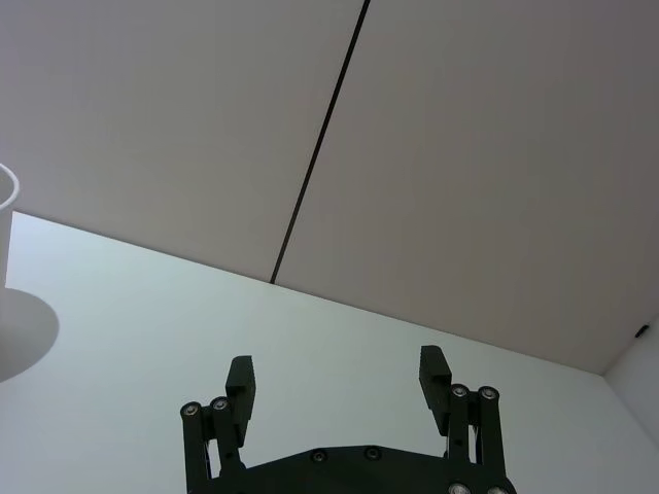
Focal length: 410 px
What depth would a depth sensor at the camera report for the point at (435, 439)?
309 mm
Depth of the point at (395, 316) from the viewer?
429 mm
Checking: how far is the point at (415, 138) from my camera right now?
326 mm
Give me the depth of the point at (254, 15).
283 mm
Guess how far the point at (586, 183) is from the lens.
343 mm
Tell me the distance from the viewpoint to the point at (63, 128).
330 mm
